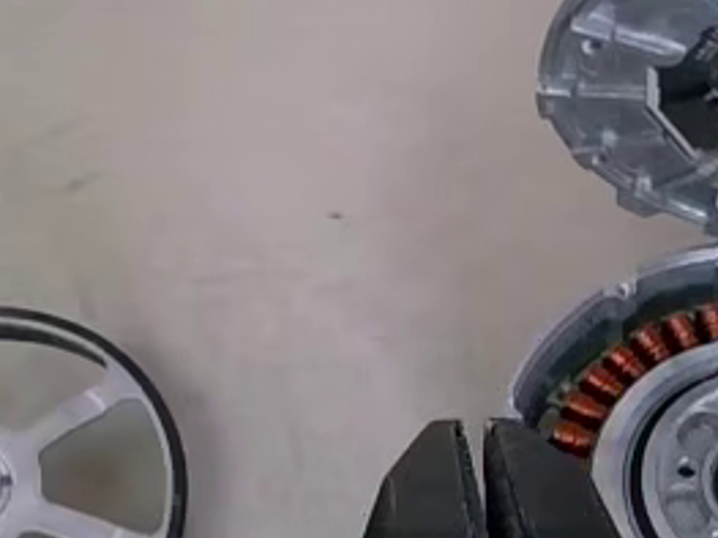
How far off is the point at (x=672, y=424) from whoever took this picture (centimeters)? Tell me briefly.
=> Around 17.7 cm.
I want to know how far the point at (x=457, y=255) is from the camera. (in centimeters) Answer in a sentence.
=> It's about 24.1 cm away.
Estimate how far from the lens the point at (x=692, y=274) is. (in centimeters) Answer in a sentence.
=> The camera is 19.3 cm from the point at (x=692, y=274).
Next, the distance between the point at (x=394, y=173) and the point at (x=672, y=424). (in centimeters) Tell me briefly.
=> Around 10.6 cm.
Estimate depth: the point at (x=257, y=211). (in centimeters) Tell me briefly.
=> Estimated at 26.0 cm.
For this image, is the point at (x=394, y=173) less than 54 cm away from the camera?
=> Yes
